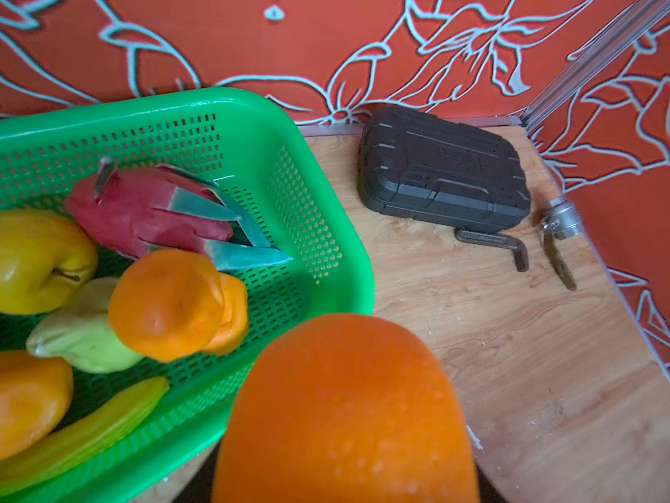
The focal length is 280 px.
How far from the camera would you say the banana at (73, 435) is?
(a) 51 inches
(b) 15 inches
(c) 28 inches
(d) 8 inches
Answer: (d)
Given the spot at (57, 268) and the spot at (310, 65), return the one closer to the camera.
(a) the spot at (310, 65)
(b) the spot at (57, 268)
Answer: (b)
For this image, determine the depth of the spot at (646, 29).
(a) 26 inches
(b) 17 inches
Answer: (b)
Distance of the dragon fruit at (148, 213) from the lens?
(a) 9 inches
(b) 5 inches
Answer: (a)
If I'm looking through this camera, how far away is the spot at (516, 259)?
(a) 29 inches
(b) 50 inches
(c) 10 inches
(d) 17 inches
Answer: (d)
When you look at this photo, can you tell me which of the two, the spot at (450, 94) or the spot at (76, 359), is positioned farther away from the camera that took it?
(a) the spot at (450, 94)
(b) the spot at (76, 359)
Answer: (a)
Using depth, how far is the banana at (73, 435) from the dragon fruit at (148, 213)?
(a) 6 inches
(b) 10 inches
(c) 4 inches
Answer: (a)
